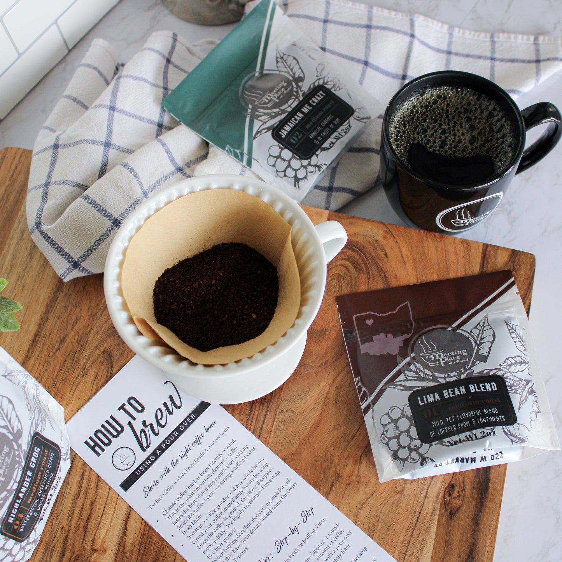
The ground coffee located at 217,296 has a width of 73 millimetres.
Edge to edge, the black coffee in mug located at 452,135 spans 81 millimetres.
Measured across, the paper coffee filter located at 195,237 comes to 97 millimetres.
